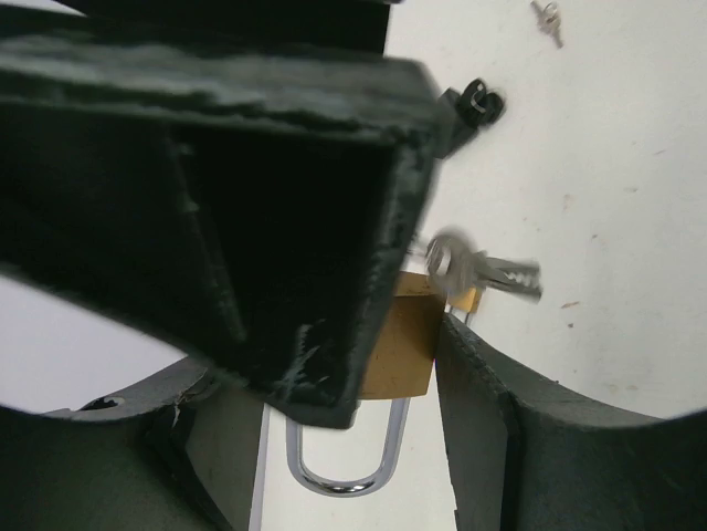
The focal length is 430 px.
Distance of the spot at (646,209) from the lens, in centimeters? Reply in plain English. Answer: The spot at (646,209) lies at roughly 31.3 cm from the camera.
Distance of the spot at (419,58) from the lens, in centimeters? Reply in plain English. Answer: The spot at (419,58) lies at roughly 52.3 cm from the camera.
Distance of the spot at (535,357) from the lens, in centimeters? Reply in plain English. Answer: The spot at (535,357) lies at roughly 36.3 cm from the camera.
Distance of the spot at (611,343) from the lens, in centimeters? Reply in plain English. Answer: The spot at (611,343) lies at roughly 31.9 cm from the camera.
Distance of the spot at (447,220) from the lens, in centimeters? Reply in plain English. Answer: The spot at (447,220) lies at roughly 45.6 cm from the camera.
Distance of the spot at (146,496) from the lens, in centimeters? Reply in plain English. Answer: The spot at (146,496) lies at roughly 6.3 cm from the camera.
